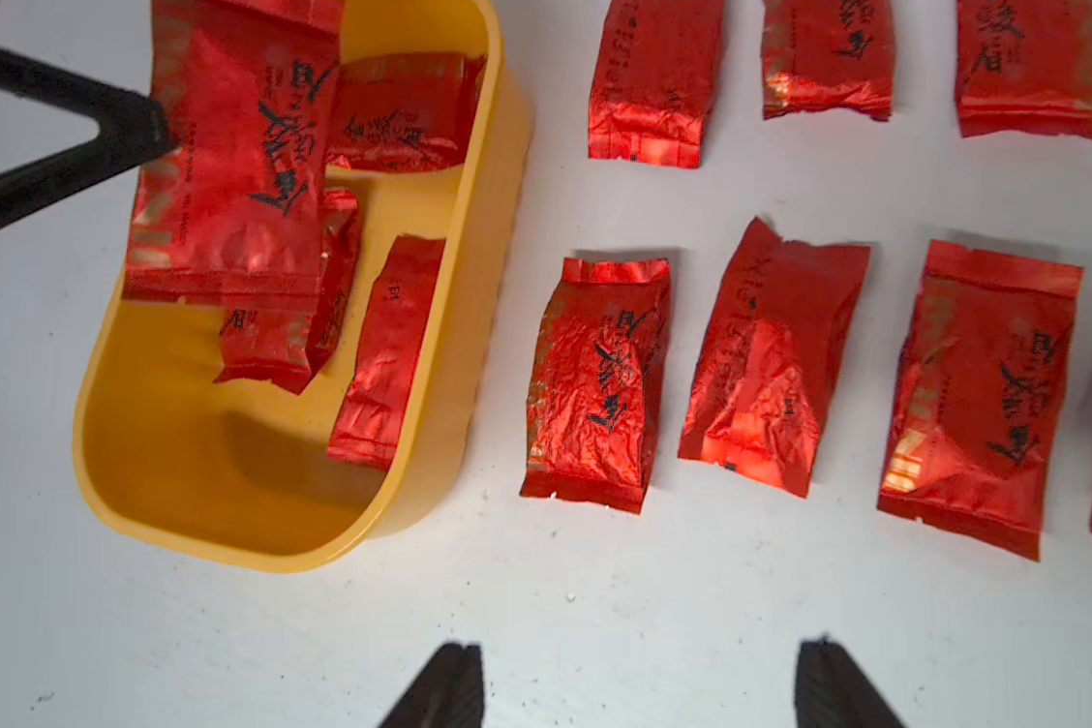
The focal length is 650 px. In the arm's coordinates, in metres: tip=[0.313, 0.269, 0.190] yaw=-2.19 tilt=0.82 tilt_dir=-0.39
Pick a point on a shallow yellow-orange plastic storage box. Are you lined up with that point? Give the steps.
Shallow yellow-orange plastic storage box: at (207, 472)
Spot straight below the gripper: (740, 590)
Offset right in the picture ≈ -0.244 m
Offset up in the picture ≈ 0.043 m
Picture right, in the arm's axes = (cos(yaw), sin(yaw)) = (cos(-2.19), sin(-2.19)) = (-0.580, -0.814)
Picture up, in the arm's axes = (-sin(yaw), cos(yaw)) = (0.814, -0.580)
Move = offset right × picture right + offset up × picture up = -0.244 × (-0.580, -0.814) + 0.043 × (0.814, -0.580) = (0.177, 0.174) m
New position = tip + move = (0.313, 0.269) + (0.177, 0.174) = (0.490, 0.443) m
Length of the move = √(0.177² + 0.174²) = 0.248 m
Lined up (within 0.02 m)? 0.248 ≥ 0.02, so no
